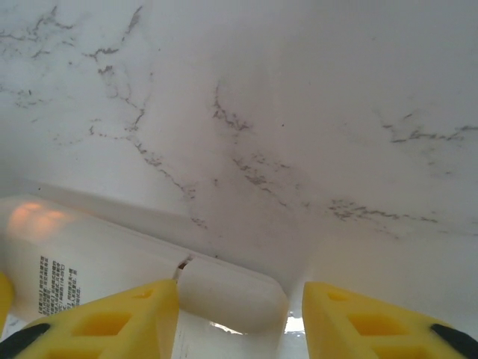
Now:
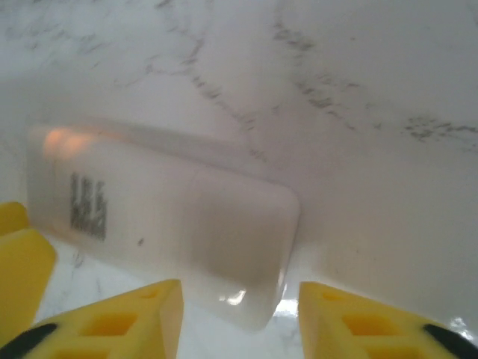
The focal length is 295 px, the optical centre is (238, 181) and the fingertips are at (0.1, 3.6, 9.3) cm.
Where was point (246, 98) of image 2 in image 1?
[188, 168]
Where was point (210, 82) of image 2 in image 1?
[153, 150]
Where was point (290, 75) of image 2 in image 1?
[229, 152]
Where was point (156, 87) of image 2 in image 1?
[99, 149]
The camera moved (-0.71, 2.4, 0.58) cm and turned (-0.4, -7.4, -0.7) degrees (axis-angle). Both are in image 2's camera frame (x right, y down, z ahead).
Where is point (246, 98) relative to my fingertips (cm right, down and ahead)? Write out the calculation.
In image 1: (188, 168)
Lens distortion: small
Without the rotation = (188, 168) rotated by (0.4, 7.4, 0.7) degrees = (227, 166)
Parallax in y = 166 − 98 = 68 px
Pixels from centre = 166 − 181 = -15 px
Depth = (focal length × move down − pixels from centre × move ahead) ÷ parallax = (295 × 2.4 − (-15) × 0.58) ÷ 68 = (708 − (-8.7)) ÷ 68 = 716.7 ÷ 68 = 10.5 cm
Right of the camera = (x − centre x) × depth ÷ focal length = (246 − 238) × 10.5 ÷ 295 = 0.3 cm
Down from the camera = (y − centre y) × depth ÷ focal length = (98 − 181) × 10.5 ÷ 295 = -3.0 cm
Offset = (right, down, depth) − fingertips = (0.3, -3.0, 10.5) − (0.1, 3.6, 9.3) = (0.2, -6.6, 1.2) cm
Between the fingers? no
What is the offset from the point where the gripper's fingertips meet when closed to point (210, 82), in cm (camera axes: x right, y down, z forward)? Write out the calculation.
In image 1: (153, 150)
Lens distortion: small
Without the rotation = (153, 150) rotated by (0.4, 7.4, 0.7) degrees = (193, 148)
Parallax in y = 148 − 82 = 66 px
Pixels from centre = 148 − 181 = -33 px
Depth = (focal length × move down − pixels from centre × move ahead) ÷ parallax = (295 × 2.4 − (-33) × 0.58) ÷ 66 = (708 − (-19.14)) ÷ 66 = 727.14 ÷ 66 = 11.0 cm
Right of the camera = (x − centre x) × depth ÷ focal length = (210 − 238) × 11.0 ÷ 295 = -1.0 cm
Down from the camera = (y − centre y) × depth ÷ focal length = (82 − 181) × 11.0 ÷ 295 = -3.7 cm
Offset = (right, down, depth) − fingertips = (-1.0, -3.7, 11.0) − (0.1, 3.6, 9.3) = (-1.1, -7.3, 1.7) cm
Between the fingers? no
